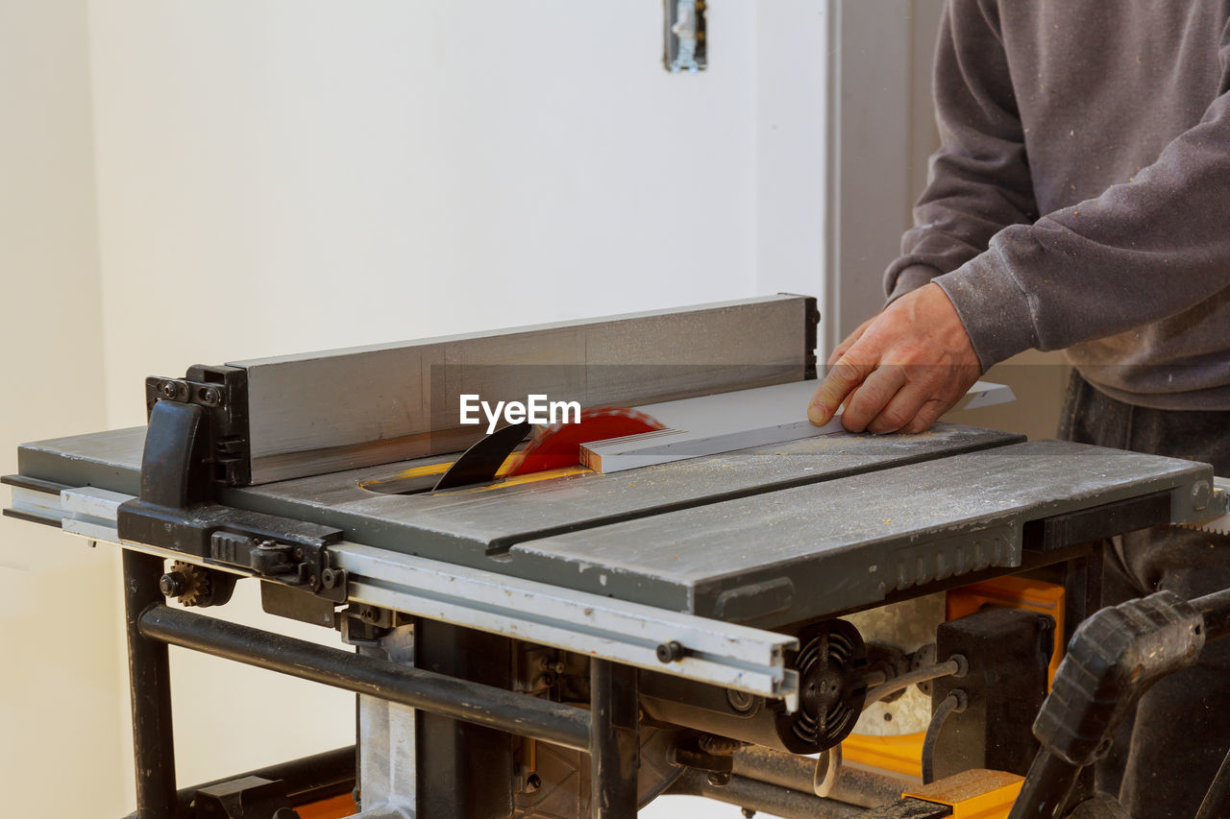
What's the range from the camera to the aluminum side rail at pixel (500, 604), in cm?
The depth of the aluminum side rail at pixel (500, 604) is 158.7 centimeters.
